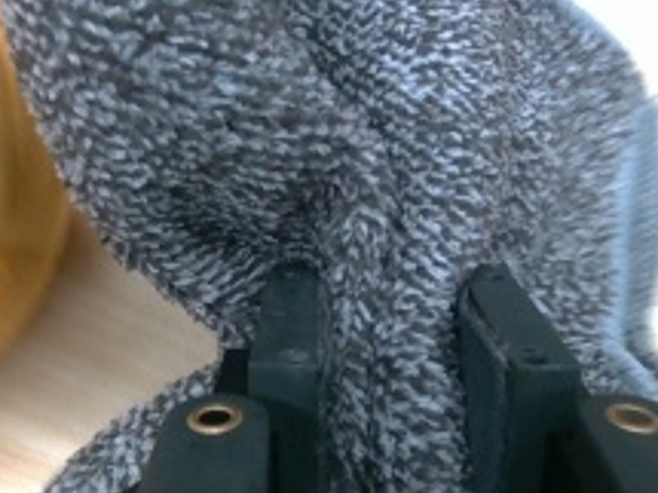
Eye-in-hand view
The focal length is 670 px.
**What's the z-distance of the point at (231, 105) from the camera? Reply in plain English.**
Depth: 82 mm.

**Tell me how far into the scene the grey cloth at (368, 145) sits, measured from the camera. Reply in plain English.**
It's 89 mm away.

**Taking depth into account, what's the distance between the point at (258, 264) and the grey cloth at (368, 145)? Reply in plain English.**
Roughly 23 mm in a straight line.

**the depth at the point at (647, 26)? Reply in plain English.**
167 mm.

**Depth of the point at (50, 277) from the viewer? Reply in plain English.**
Roughly 146 mm.

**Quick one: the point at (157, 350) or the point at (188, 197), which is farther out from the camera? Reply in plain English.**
My answer is the point at (157, 350).

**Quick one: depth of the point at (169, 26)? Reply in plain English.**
Looks like 77 mm.

